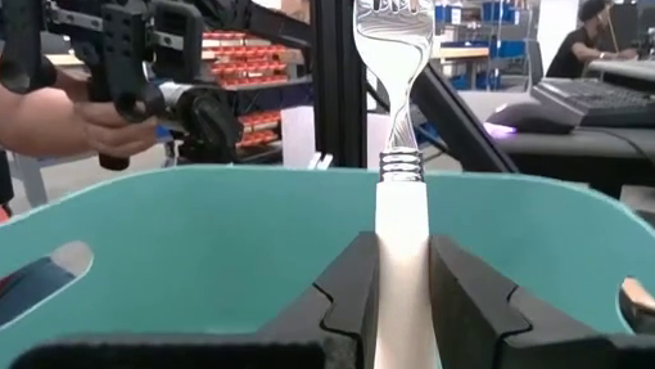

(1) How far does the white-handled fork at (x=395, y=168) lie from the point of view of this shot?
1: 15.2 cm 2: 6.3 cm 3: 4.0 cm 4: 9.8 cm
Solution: 4
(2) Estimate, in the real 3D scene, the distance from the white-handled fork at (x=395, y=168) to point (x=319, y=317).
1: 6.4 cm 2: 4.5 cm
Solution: 2
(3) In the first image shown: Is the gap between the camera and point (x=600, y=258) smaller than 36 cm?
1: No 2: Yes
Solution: 2
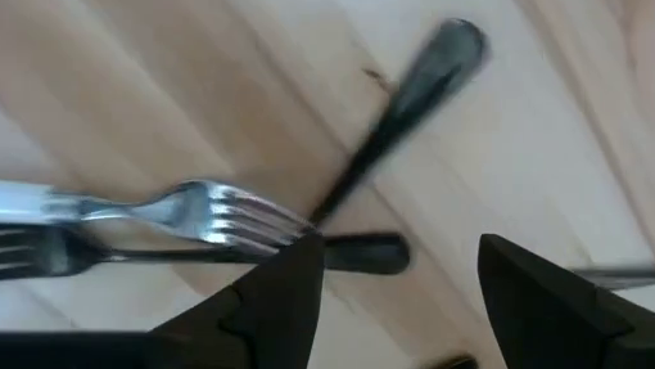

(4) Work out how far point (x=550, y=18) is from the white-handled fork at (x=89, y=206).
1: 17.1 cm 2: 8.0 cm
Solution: 1
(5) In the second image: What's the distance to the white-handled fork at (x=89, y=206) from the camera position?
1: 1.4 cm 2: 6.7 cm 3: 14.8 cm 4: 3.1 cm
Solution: 3
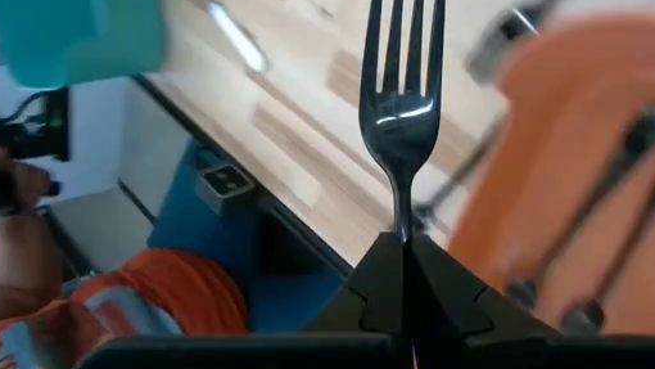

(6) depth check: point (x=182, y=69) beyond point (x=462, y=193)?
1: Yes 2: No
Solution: 1
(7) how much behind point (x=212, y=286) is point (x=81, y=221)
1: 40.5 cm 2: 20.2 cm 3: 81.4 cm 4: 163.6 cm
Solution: 4
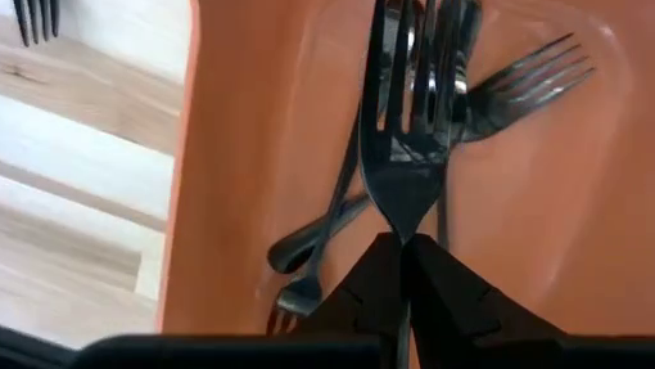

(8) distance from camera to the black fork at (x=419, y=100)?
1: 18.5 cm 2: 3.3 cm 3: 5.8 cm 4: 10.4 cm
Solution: 4
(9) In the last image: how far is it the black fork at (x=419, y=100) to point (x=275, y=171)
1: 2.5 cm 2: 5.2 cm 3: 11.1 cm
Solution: 3
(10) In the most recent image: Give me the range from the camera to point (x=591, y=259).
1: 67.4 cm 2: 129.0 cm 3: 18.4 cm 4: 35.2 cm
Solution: 3
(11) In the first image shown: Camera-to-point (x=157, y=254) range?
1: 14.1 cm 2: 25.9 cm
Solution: 2
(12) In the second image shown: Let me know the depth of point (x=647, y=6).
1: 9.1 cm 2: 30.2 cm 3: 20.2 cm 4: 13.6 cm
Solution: 4
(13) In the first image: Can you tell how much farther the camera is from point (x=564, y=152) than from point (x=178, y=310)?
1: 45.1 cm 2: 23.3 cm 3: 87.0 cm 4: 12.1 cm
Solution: 2
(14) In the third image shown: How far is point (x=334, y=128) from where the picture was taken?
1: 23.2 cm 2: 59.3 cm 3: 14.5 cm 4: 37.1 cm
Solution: 4
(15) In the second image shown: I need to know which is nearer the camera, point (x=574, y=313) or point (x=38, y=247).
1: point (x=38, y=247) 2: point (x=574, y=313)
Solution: 2
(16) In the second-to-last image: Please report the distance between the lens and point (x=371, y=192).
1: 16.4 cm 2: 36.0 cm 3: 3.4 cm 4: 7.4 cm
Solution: 2
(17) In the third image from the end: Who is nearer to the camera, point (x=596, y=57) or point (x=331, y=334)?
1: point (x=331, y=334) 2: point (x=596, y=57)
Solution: 2
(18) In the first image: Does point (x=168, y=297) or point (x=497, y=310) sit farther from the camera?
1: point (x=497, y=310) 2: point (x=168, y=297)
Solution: 2
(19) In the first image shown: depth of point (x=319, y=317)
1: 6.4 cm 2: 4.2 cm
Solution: 1
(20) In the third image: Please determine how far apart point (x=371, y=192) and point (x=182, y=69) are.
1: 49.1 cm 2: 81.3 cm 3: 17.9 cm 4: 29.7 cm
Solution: 4
